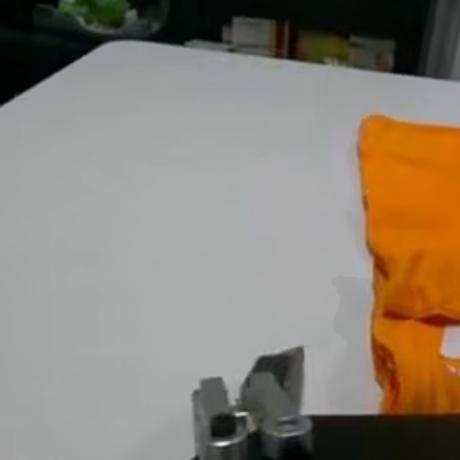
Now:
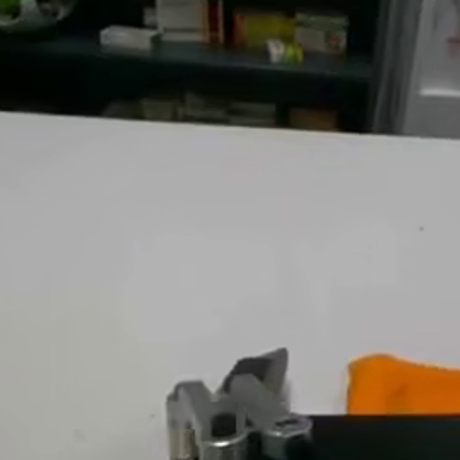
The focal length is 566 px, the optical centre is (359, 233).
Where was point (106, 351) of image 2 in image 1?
[235, 139]
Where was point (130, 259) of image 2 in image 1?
[245, 110]
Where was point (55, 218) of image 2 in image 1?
[198, 90]
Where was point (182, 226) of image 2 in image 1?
[274, 101]
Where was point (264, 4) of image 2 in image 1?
[324, 28]
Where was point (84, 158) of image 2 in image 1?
[211, 68]
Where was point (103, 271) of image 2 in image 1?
[229, 112]
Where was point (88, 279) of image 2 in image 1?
[221, 115]
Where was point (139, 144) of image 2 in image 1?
[244, 66]
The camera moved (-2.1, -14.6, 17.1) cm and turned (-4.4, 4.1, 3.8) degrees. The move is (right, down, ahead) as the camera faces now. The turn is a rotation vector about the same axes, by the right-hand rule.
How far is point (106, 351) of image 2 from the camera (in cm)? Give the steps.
Same point in image 1: (235, 139)
Lens distortion: small
With the camera's turn undone = (235, 139) rotated by (4.4, -4.1, -3.8) degrees = (182, 102)
Disparity in y = 102 − 351 = -249 px
Pixels from centre = 102 − 233 = -131 px
Depth = (focal length × move down − pixels from centre × move ahead) / disparity = (566 × (-14.6) − (-131) × 17.1) / (-249) = (-8263.6 − (-2240.1)) / (-249) = -6023.5 / (-249) = 24.2 cm
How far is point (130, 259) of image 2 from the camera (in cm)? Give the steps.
Same point in image 1: (245, 110)
Lens distortion: small
With the camera's turn undone = (245, 110) rotated by (4.4, -4.1, -3.8) degrees = (190, 71)
Disparity in y = 71 − 259 = -188 px
Pixels from centre = 71 − 233 = -162 px
Depth = (focal length × move down − pixels from centre × move ahead) / disparity = (566 × (-14.6) − (-162) × 17.1) / (-188) = (-8263.6 − (-2770.2)) / (-188) = -5493.4 / (-188) = 29.2 cm
